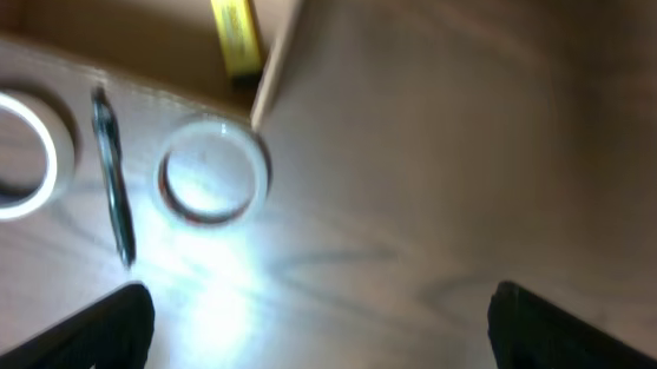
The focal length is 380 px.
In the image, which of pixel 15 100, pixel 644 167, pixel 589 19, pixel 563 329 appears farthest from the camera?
pixel 644 167

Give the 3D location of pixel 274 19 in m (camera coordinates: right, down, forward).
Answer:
(-0.040, -0.122, 0.278)

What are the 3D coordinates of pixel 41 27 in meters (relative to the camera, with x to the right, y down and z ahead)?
(-0.209, -0.114, 0.267)

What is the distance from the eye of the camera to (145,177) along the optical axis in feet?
0.99

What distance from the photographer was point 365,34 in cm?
28.8

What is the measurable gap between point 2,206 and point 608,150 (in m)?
0.49

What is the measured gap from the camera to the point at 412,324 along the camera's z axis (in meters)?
0.35

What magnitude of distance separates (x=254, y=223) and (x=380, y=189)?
0.11 m

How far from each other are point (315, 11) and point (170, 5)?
0.11m

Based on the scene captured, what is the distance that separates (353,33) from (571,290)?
302mm

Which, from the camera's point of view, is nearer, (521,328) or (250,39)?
(521,328)

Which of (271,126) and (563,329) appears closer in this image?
(563,329)

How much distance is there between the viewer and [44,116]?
27.0 centimetres

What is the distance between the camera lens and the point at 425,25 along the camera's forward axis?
290 mm

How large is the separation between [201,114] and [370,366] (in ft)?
0.89

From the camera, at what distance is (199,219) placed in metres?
0.31

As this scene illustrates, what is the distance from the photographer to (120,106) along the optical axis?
0.938 feet

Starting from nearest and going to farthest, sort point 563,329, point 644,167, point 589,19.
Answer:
point 563,329, point 589,19, point 644,167

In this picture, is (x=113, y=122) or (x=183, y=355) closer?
(x=113, y=122)

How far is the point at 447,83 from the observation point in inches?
11.90

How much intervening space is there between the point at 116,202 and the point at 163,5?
15.7cm

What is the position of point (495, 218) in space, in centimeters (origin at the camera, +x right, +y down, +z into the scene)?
(14.4, 2.9, 33.4)

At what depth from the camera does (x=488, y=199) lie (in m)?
0.33
